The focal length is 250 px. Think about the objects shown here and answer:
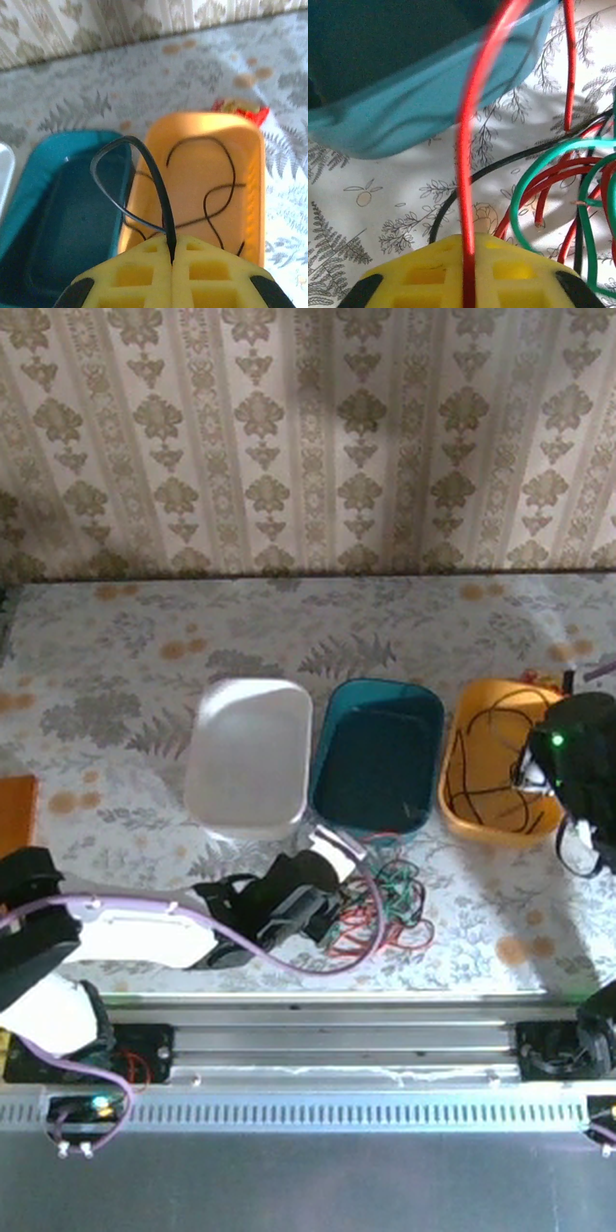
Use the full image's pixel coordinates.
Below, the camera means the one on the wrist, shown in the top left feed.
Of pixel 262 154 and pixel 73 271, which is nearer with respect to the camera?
pixel 262 154

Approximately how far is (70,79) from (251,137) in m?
0.411

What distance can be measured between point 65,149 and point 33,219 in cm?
11.8

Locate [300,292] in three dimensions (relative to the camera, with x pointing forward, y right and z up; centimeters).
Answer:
(28.7, 17.5, -16.5)

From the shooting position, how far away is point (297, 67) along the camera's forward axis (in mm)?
449

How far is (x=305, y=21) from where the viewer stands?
503 mm

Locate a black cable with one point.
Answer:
(156, 180)

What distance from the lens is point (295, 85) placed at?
430mm

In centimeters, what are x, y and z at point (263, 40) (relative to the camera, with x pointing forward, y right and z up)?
(50.1, 22.6, 23.5)

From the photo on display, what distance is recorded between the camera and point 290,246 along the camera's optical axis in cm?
31.2

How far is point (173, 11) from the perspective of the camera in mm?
530

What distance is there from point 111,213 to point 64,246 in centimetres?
8.3

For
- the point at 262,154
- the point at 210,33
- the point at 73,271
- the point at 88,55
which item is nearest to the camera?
the point at 262,154

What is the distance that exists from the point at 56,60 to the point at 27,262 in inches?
17.71

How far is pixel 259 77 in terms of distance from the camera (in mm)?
456

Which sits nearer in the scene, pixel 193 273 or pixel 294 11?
pixel 193 273

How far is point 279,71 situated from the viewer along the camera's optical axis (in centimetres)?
45.3

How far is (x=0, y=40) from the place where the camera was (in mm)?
573
